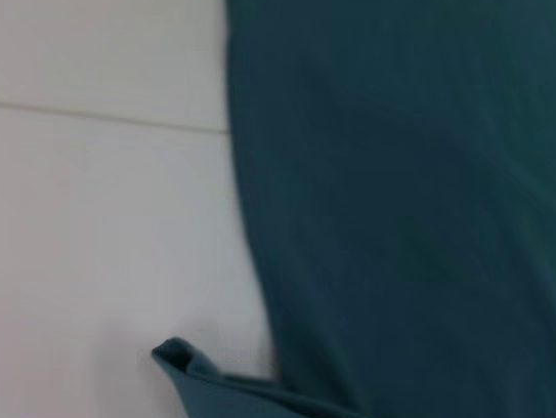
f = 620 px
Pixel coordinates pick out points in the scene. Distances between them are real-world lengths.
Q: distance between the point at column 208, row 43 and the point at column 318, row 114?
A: 7.9 centimeters
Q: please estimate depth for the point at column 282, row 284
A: 29.6 centimeters
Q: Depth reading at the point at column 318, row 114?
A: 36.7 centimeters
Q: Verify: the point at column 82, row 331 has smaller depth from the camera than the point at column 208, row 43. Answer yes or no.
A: Yes
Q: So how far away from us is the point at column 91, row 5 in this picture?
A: 36.2 centimeters
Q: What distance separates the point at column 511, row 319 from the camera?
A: 32.6 centimeters
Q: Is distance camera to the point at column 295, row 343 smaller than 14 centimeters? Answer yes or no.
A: No
